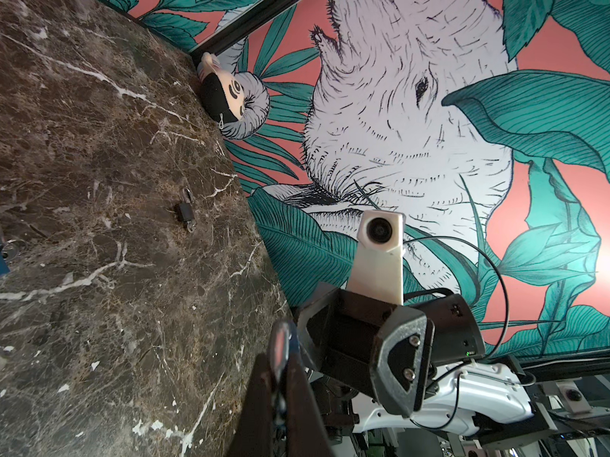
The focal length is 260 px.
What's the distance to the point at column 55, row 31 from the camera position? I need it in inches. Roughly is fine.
It's 11 in away.
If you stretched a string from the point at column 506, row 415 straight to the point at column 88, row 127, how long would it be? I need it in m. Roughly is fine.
About 0.64 m.
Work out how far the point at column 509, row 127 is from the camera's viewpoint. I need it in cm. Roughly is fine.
About 59 cm from the camera.
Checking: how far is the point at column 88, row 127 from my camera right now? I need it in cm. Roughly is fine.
The depth is 30 cm.
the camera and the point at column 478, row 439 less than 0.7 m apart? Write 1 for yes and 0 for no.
1
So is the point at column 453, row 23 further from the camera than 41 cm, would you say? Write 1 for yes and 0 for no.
1
